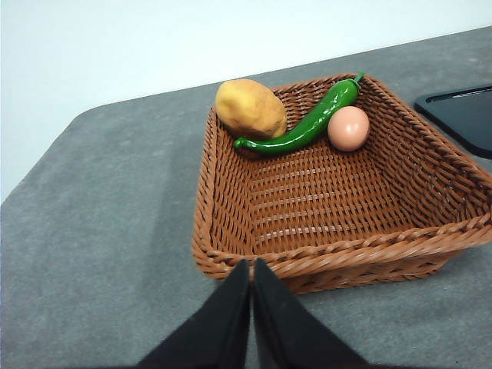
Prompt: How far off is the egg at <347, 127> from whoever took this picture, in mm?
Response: 356 millimetres

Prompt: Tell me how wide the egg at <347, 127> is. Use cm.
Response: 4 centimetres

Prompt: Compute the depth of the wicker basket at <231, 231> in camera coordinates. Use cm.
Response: 27 centimetres

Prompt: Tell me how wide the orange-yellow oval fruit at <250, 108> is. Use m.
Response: 0.08 metres

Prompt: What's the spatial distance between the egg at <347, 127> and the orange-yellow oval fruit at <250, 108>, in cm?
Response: 10 centimetres

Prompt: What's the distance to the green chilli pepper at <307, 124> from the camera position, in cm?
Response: 39 centimetres

